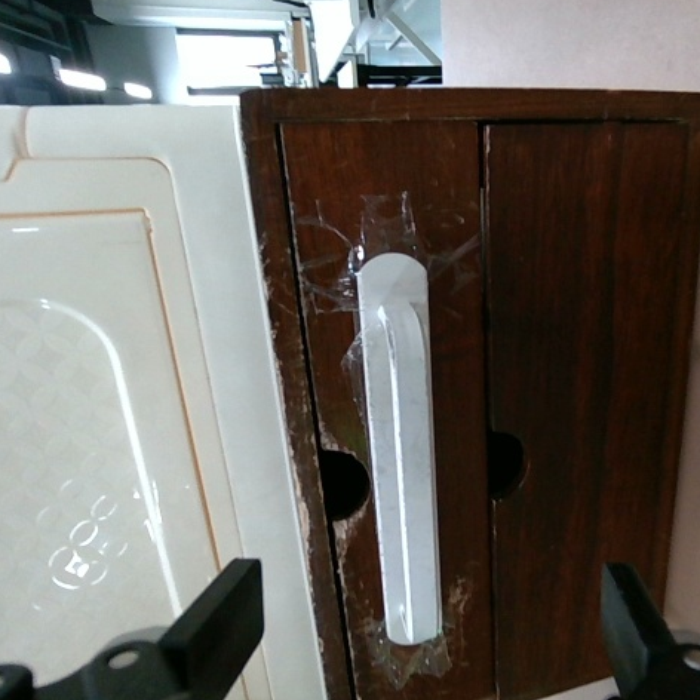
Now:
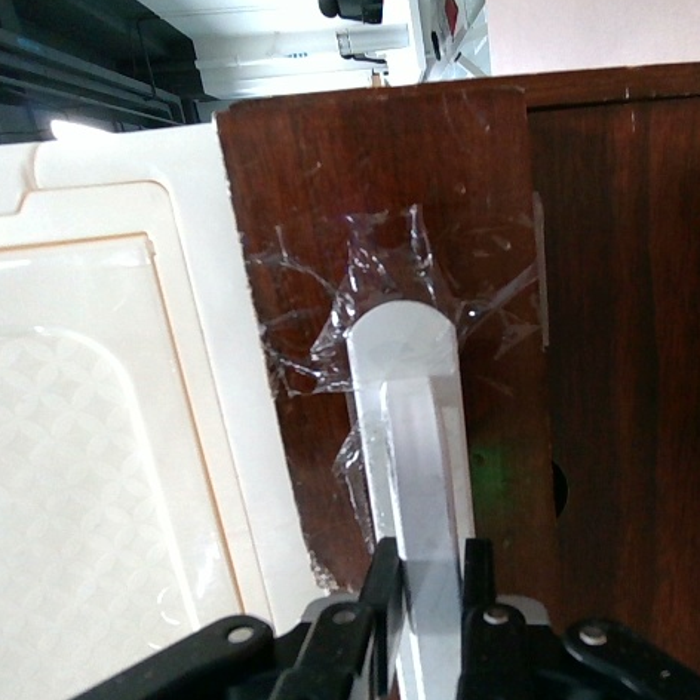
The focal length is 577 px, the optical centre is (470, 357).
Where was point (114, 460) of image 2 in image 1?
[97, 432]
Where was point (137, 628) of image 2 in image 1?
[111, 594]
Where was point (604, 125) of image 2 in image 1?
[585, 141]
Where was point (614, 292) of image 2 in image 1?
[582, 290]
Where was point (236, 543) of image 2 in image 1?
[217, 512]
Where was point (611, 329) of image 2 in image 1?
[577, 323]
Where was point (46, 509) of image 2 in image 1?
[21, 480]
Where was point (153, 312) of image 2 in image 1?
[146, 288]
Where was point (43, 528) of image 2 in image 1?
[17, 499]
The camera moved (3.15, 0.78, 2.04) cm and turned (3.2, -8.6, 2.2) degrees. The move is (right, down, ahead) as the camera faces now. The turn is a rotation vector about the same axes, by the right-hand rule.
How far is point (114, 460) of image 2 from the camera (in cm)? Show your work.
In image 1: (97, 432)
Lens distortion: small
With the camera's turn undone = (97, 432) rotated by (-3.2, 8.6, -2.2) degrees = (210, 470)
Disparity in x = 210 − 114 = 96 px
Pixels from centre = 210 − 470 = -260 px
Depth = (focal length × move right − pixels from centre × move ahead) / disparity = (577 × 3.15 − (-260) × 2.04) / 96 = (1817.55 − (-530.4)) / 96 = 2347.95 / 96 = 24.5 cm
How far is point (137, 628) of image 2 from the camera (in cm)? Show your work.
In image 1: (111, 594)
Lens distortion: small
With the camera's turn undone = (111, 594) rotated by (-3.2, 8.6, -2.2) degrees = (224, 624)
Disparity in x = 224 − 137 = 87 px
Pixels from centre = 224 − 470 = -246 px
Depth = (focal length × move right − pixels from centre × move ahead) / disparity = (577 × 3.15 − (-246) × 2.04) / 87 = (1817.55 − (-501.84)) / 87 = 2319.39 / 87 = 26.7 cm
